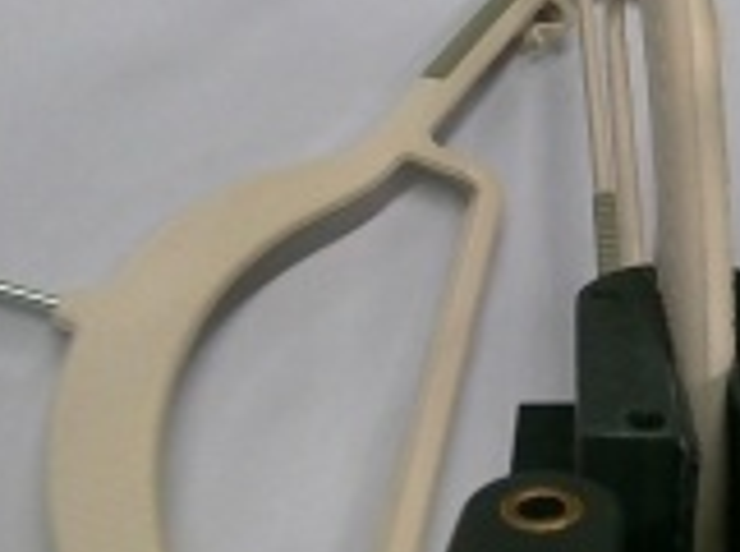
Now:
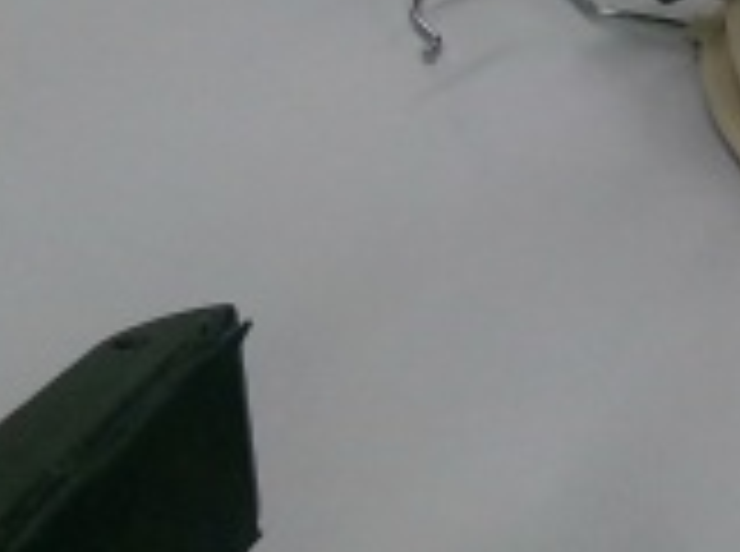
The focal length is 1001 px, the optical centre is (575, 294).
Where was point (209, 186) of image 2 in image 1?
out of view
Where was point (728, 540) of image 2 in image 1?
out of view
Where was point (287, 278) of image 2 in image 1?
out of view
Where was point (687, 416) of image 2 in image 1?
out of view
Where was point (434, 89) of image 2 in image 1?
out of view
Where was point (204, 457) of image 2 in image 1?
on the gripper
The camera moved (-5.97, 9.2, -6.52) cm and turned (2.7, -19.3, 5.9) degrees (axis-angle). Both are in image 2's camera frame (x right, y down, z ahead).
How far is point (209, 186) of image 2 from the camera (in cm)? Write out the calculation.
In image 1: out of view, so can't triangulate
Depth ≈ 22.5 cm
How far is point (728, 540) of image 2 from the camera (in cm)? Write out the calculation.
In image 1: out of view, so can't triangulate
Depth ≈ 17.8 cm
